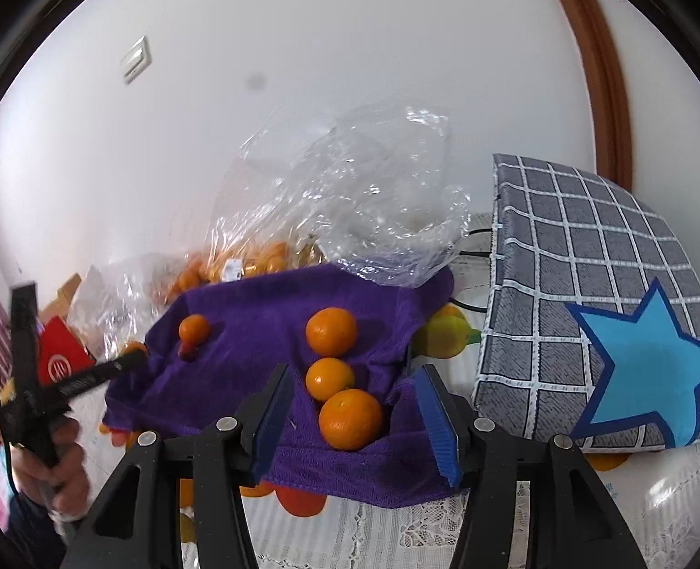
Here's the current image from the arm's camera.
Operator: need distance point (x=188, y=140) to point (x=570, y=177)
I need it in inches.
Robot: About 24 in.
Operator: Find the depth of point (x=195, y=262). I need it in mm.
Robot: About 472 mm.
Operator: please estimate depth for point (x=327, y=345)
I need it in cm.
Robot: About 22 cm.
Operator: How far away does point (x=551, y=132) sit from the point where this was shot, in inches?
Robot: About 13 in.
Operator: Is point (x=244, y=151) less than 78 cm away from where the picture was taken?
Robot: Yes.
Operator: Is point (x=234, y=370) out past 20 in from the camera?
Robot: No.
